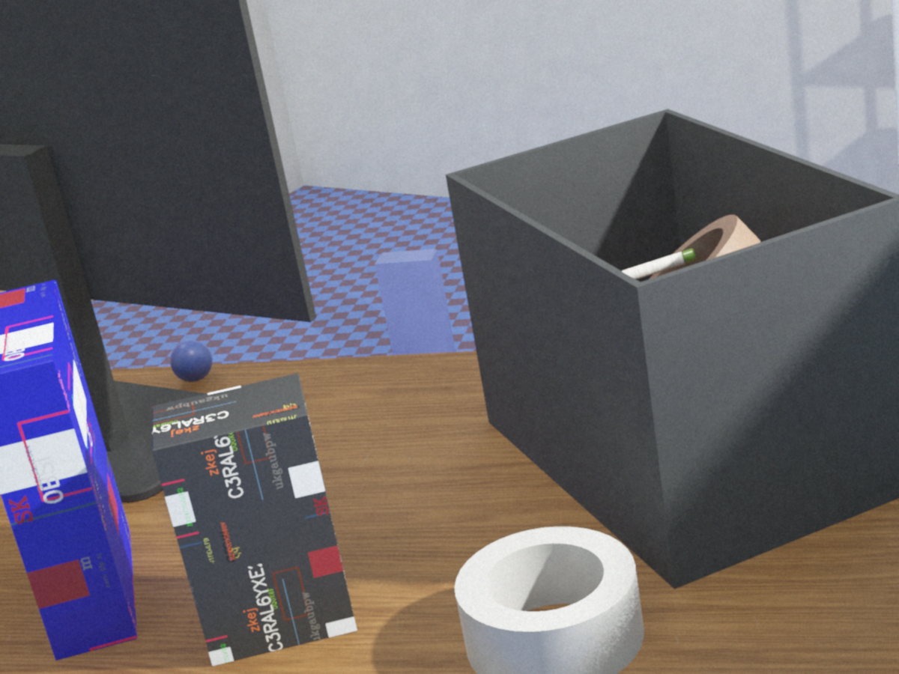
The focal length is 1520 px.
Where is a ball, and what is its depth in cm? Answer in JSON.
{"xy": [191, 360], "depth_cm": 141.6}
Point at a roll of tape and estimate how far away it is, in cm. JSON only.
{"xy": [545, 581], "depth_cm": 100.7}
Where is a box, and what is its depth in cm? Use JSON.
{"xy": [252, 518], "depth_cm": 97.6}
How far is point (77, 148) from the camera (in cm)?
120.4
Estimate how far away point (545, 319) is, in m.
1.075
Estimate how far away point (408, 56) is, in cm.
437.9
